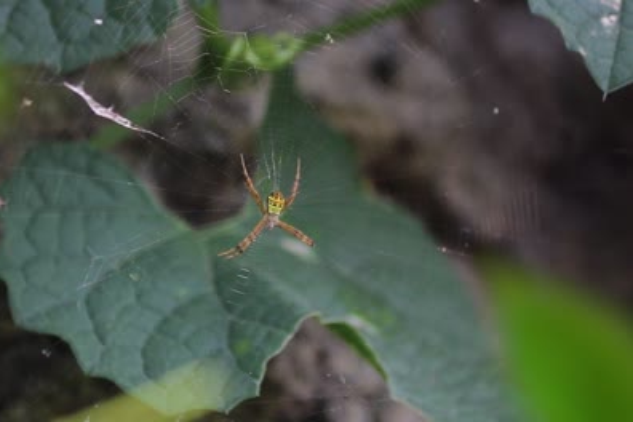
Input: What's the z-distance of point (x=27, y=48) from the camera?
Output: 32.2 centimetres.
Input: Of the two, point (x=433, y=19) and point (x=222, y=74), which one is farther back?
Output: Point (x=433, y=19).
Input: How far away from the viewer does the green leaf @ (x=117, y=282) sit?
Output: 32.6 centimetres.
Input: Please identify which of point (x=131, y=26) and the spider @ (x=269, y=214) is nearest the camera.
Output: Point (x=131, y=26).
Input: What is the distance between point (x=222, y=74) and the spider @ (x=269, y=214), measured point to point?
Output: 4.2 centimetres.
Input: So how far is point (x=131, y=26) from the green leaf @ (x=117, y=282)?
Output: 6.0 centimetres.
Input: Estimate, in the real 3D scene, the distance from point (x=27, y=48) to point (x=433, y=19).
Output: 20.5 centimetres.
